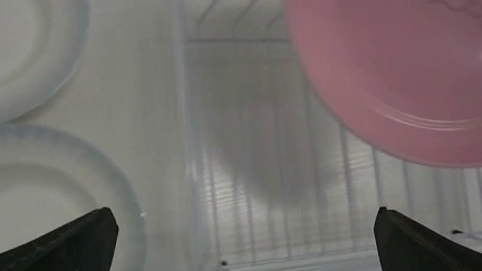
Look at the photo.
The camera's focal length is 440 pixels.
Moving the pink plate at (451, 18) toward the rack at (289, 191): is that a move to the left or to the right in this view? left
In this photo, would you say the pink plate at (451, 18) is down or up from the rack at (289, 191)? up
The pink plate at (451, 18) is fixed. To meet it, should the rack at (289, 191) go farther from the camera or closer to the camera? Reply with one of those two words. closer
